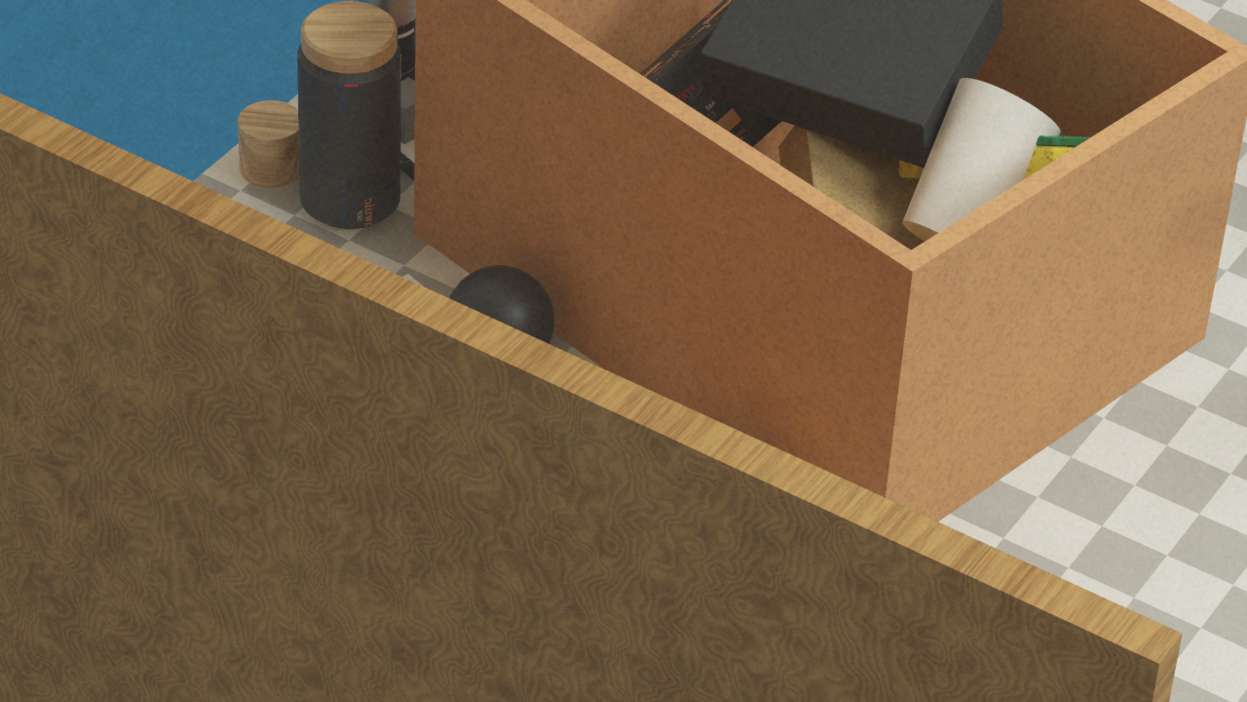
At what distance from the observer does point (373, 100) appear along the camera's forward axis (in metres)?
2.337

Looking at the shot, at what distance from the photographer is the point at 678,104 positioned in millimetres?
2155

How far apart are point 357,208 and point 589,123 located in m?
0.234

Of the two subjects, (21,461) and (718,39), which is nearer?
(21,461)

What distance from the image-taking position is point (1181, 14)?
2.242 metres

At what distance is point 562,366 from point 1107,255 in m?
0.700

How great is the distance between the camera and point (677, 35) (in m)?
2.481

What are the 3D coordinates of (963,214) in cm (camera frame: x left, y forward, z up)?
(-19.9, 221.9, 8.0)

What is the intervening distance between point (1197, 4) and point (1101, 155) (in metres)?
0.521

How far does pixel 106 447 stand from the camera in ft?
5.823

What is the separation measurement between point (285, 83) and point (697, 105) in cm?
157.0

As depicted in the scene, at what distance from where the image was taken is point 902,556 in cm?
151.3

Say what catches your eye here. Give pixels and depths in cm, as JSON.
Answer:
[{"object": "cup", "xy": [975, 155], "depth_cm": 222.0}, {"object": "cylinder", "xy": [269, 143], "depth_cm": 241.0}]

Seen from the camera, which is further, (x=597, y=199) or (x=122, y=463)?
(x=597, y=199)

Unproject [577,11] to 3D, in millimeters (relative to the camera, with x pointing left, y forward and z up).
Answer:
(29, 2387, 213)

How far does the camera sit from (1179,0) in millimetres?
2631

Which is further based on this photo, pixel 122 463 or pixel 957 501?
pixel 957 501

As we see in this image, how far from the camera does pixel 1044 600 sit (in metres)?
1.490
